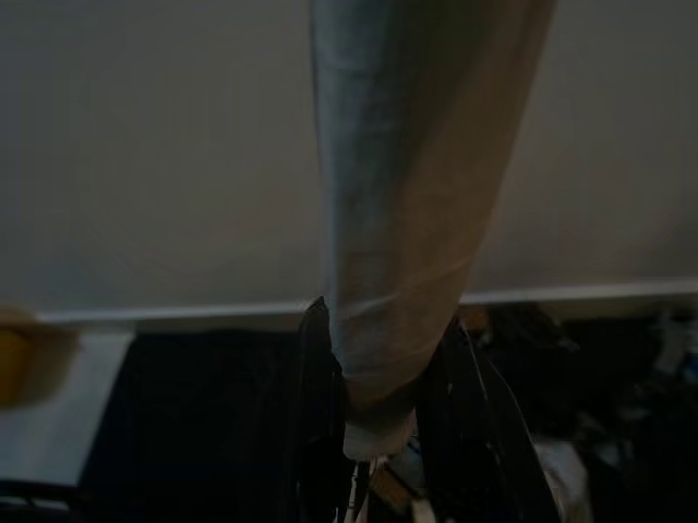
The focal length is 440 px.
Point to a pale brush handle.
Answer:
[421, 195]

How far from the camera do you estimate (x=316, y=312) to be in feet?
0.262

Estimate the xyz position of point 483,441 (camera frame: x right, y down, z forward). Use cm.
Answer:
(1.9, 2.6, 6.2)

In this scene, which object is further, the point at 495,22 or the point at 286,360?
the point at 286,360

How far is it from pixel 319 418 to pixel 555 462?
1.346ft

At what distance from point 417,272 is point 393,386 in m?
0.025

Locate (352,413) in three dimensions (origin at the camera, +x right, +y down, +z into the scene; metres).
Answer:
(0.001, 0.027, 0.078)

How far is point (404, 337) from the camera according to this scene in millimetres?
64

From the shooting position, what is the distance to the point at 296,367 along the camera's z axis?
70mm

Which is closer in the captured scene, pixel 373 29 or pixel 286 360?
pixel 373 29

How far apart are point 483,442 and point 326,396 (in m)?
0.024

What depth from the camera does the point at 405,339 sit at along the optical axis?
0.065 m

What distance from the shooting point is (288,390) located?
0.068 metres

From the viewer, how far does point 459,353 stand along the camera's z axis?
0.072 m

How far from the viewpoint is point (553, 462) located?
0.390 meters

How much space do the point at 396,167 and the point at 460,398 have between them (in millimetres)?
36

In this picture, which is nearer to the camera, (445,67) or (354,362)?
(445,67)

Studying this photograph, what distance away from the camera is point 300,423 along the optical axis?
0.062 m
